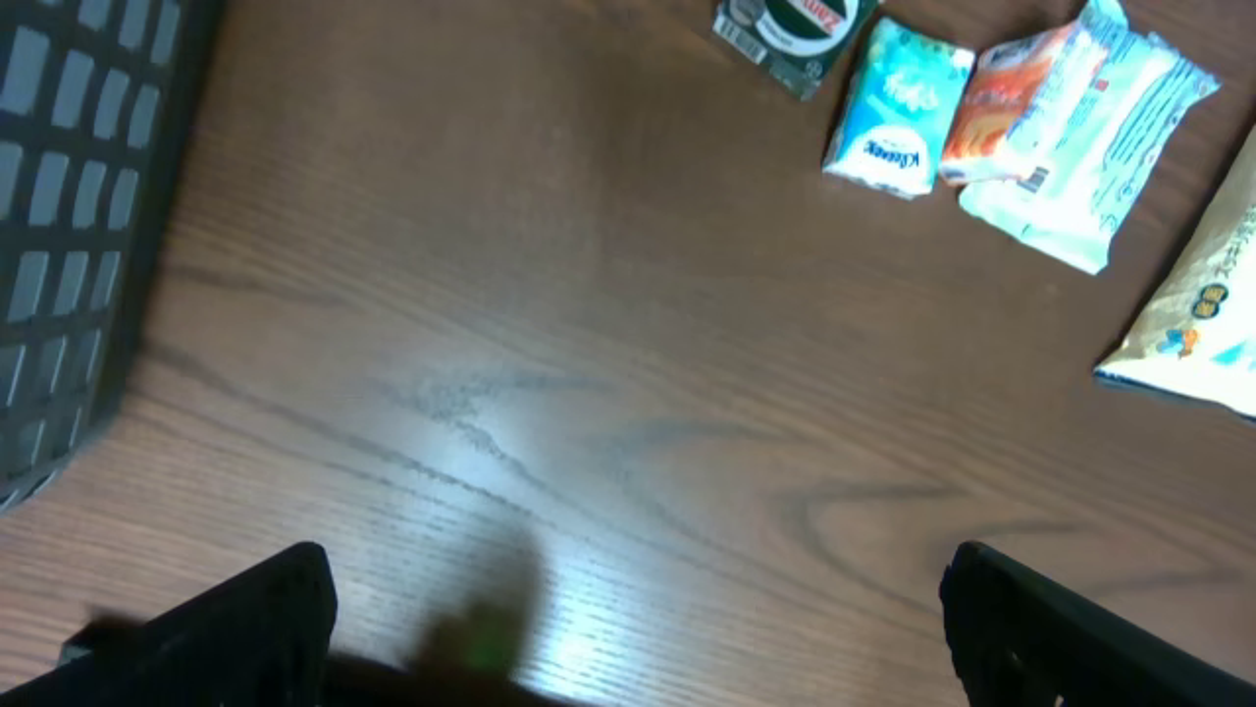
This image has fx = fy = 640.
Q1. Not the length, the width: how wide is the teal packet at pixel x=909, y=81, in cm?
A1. 5.2

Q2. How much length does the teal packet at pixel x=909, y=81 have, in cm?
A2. 7.6

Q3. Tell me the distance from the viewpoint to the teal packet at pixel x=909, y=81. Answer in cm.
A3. 31.4

